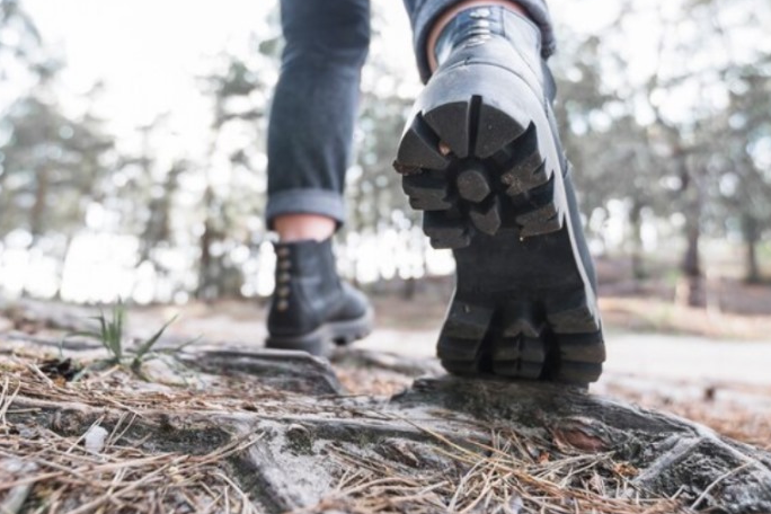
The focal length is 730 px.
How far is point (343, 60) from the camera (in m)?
0.877
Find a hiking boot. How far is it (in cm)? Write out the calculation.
Position in the image: (503, 206)
Edges: (466, 10), (535, 380)
Apparent size = sqrt((535 - 466)^2 + (380 - 10)^2) = 376 px
Real size ≈ 29.7 cm
Depth = focal length * real size / apparent size = 730 * 29.7 / 376 = 57.7 cm
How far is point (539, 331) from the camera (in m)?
0.598
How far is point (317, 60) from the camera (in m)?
0.866
